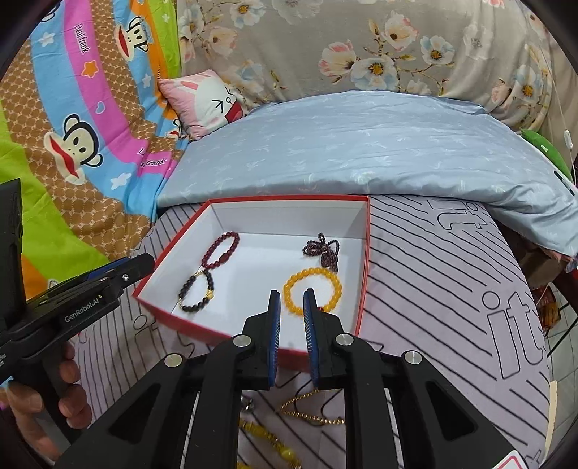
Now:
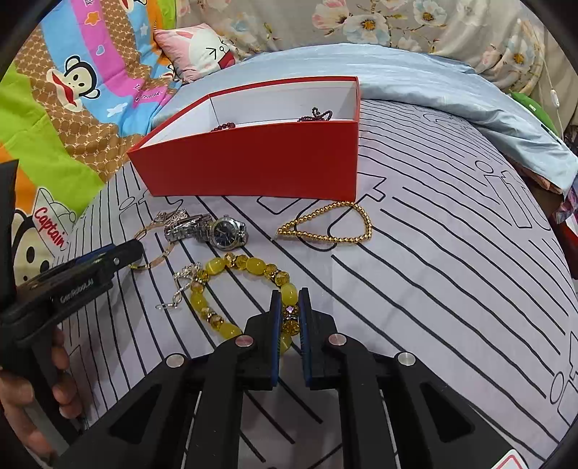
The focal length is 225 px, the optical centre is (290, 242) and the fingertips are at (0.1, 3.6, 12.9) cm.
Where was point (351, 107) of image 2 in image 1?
[359, 233]
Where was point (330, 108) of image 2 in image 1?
[337, 236]
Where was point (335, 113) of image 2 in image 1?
[341, 240]
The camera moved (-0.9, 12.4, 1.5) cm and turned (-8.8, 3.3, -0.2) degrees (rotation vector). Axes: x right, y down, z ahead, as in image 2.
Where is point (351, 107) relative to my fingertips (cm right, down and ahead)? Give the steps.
In image 1: (359, 233)
Lens distortion: too large to triangulate
Depth ≈ 25.3 cm
Right of the camera ≈ 8.2 cm
Down from the camera ≈ -18.1 cm
From the fingertips = (right, down, depth) - fingertips = (8.2, -18.1, 25.3) - (0.1, 3.6, 12.9) = (8.1, -21.7, 12.4) cm
Between the fingers? no
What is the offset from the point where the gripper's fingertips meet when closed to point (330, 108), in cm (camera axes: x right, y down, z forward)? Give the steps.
In image 1: (337, 236)
Lens distortion: too large to triangulate
Depth ≈ 26.2 cm
Right of the camera ≈ 5.5 cm
Down from the camera ≈ -18.2 cm
From the fingertips = (right, down, depth) - fingertips = (5.5, -18.2, 26.2) - (0.1, 3.6, 12.9) = (5.4, -21.8, 13.3) cm
Between the fingers? no
